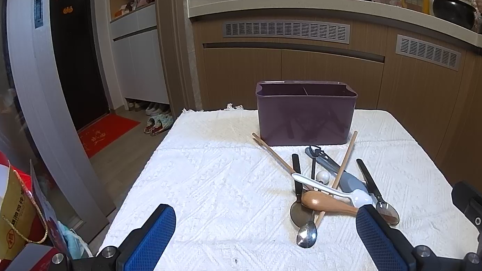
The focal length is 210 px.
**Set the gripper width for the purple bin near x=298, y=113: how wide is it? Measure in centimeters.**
17.8 centimeters

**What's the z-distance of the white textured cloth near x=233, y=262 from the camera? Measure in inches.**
8.7 inches

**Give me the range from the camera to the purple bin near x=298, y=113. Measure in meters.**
0.378 meters

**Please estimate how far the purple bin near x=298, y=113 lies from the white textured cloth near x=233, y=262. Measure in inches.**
10.5 inches

